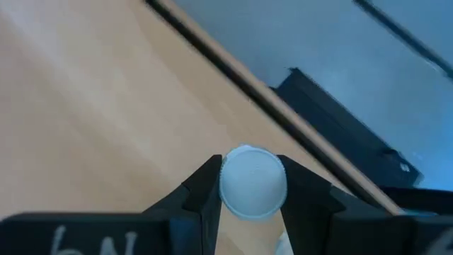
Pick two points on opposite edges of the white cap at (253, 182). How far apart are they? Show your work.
Actual size ≈ 2.7 cm
Edges: (253, 146), (253, 219)
Size in pixels = 219 − 146 = 73 px
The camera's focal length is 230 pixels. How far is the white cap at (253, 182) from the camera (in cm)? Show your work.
Distance = focal length × actual size ÷ size in pixels = 230 × 2.7 ÷ 73 = 8.5 cm
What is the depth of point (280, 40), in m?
1.167
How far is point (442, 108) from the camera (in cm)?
117.9
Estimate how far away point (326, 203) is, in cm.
6.2
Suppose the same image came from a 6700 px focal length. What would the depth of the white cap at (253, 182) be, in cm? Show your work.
Distance = focal length × actual size ÷ size in pixels = 6700 × 2.7 ÷ 73 = 247.8 cm
